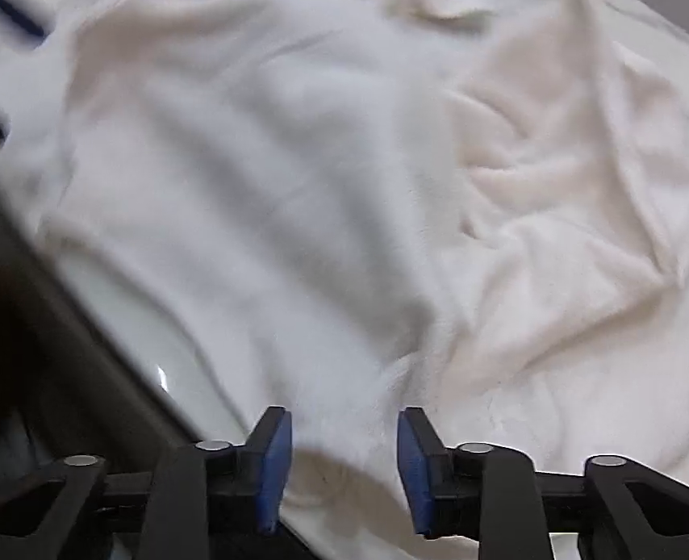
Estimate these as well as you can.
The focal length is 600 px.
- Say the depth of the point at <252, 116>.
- 25.2 cm
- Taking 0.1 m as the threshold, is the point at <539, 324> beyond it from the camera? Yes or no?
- Yes
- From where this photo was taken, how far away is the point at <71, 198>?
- 26.0 cm
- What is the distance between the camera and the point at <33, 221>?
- 25.2 cm
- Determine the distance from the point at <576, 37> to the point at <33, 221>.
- 29.9 cm
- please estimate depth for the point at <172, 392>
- 21.9 cm
